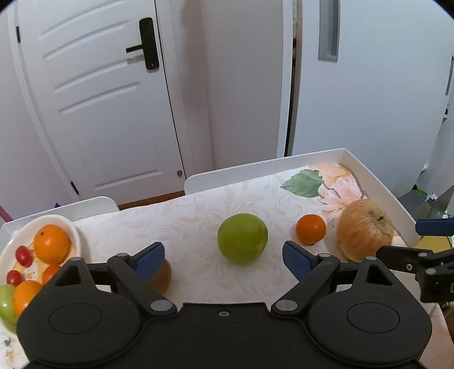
Query: Based on this photo, what's the distance between the green apple at (243,238) and the white bowl at (74,233)?
Result: 21.2 cm.
Query: What distance separates the white bowl at (74,233) from the camera?
Result: 22.2 cm.
Query: Before I do anything, I need to know how wide the green apple at (243,238) is.
Result: 5.1 cm.
Query: In this image, which is closer: the white door at (108,99) or the large reddish-yellow apple at (365,229)?
Result: The large reddish-yellow apple.
